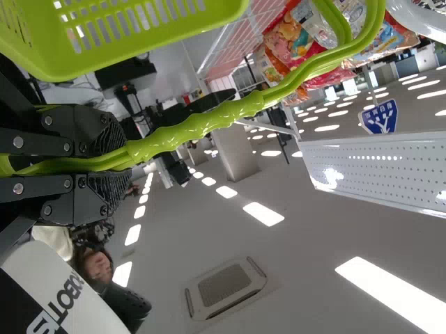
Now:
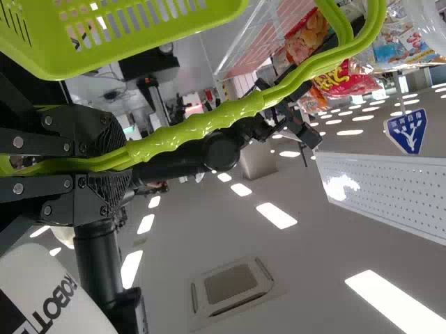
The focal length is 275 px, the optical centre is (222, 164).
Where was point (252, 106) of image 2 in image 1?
moved
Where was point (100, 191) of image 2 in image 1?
on the gripper
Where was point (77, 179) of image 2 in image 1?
on the gripper
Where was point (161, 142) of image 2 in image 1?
moved
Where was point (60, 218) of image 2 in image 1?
on the gripper
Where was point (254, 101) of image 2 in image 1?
moved
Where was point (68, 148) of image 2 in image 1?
on the gripper
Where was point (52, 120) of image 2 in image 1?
on the gripper
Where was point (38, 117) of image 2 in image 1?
on the gripper
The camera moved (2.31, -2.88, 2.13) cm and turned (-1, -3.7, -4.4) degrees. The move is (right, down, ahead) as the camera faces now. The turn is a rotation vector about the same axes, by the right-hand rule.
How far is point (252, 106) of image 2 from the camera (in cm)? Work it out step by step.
Same point in image 1: it moved, so can't triangulate
Depth ~ 16.9 cm
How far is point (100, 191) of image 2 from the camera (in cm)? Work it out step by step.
Same point in image 1: it moves with the camera, so can't triangulate
Depth ~ 16.6 cm
